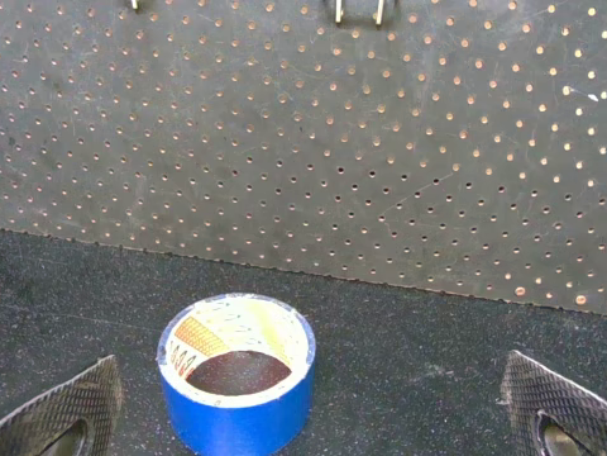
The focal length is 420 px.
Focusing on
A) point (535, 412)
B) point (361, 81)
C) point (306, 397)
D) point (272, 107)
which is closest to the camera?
point (535, 412)

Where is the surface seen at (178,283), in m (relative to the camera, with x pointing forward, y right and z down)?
(0.370, -0.110, 0.049)

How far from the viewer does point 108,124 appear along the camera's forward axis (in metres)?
0.36

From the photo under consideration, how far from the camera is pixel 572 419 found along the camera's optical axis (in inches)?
2.84

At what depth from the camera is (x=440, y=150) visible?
1.050 ft

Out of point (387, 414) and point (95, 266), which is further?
point (95, 266)

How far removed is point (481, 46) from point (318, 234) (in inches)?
7.58

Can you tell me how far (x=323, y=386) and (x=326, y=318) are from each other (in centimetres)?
6.8

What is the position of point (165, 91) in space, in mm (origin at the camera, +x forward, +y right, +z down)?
(340, -112, -111)

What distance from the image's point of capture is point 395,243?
1.185ft

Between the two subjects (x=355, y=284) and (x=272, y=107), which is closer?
(x=272, y=107)

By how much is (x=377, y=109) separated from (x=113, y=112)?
222 millimetres

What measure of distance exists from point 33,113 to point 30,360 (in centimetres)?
21.4

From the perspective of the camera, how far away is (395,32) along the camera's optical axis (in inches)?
11.48

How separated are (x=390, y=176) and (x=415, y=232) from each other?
0.179ft

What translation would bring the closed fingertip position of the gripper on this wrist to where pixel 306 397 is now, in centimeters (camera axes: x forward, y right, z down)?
(14.3, -0.1, 6.8)

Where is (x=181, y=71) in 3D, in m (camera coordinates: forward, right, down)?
(0.331, -0.096, -0.124)

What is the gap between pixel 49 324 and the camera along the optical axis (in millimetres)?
317

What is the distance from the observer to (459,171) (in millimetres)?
325

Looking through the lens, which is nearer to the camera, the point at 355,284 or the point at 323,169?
the point at 323,169

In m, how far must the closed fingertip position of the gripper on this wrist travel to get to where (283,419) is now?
0.15

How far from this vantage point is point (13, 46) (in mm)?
346

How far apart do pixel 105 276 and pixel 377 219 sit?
246 mm

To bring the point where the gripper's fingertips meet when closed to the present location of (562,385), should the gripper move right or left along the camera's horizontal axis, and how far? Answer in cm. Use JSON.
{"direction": "right", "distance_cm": 4.7}

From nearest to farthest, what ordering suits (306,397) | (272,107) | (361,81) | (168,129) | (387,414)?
(306,397) → (387,414) → (361,81) → (272,107) → (168,129)

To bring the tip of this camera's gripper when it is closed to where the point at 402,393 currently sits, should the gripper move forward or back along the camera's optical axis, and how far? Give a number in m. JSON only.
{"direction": "forward", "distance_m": 0.179}

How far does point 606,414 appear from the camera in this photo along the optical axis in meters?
0.07
